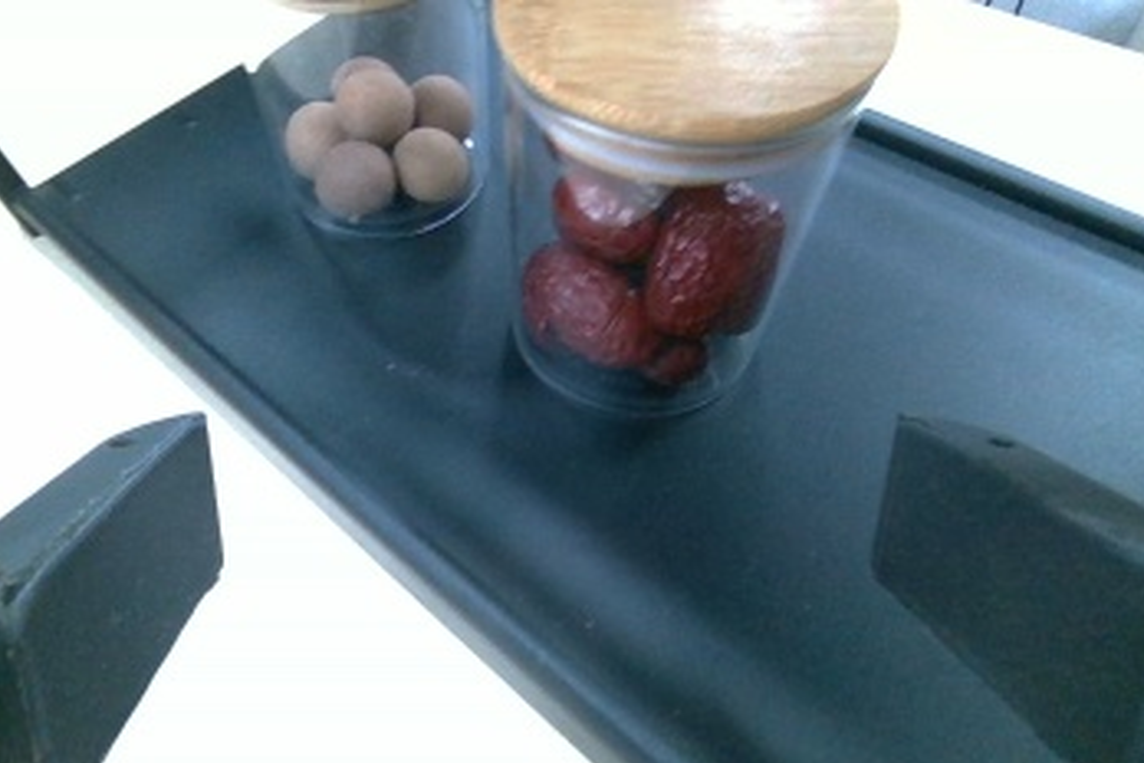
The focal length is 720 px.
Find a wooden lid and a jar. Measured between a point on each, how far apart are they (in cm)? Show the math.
Wooden lid: at (721, 73), depth ~ 10.9 cm
Jar: at (373, 87), depth ~ 17.2 cm
Offset in the image plane ~ 6.8 cm
Depth offset = 17.2 - 10.9 = 6.3 cm
Straight-line distance = sqrt(offset in the image plane**2 + depth offset**2) = sqrt(6.8**2 + 6.3**2) = 9.3 cm
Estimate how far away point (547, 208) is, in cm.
14.2
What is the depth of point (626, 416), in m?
0.18
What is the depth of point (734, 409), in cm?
17.6
